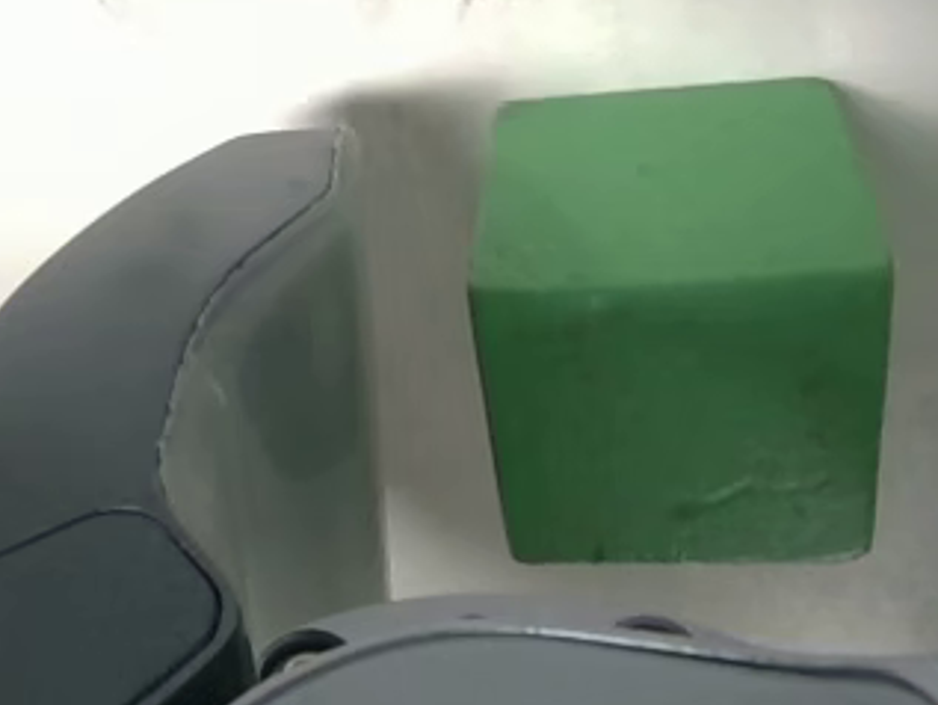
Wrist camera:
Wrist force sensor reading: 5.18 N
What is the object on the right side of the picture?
It is a green block with slightly worn faces.

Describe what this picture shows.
A close-up view shows a green block resting on a pale surface, with parts of a dark grey gripper at the left and bottom edges.

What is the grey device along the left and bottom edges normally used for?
It is a gripper, used for grasping and holding objects.

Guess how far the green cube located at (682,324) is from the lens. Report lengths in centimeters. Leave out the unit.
11.0

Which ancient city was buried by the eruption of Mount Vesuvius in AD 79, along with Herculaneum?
Pompeii

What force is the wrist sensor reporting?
The wrist sensor is reporting 5.18 N.

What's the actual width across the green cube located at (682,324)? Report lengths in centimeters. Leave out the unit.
3.9

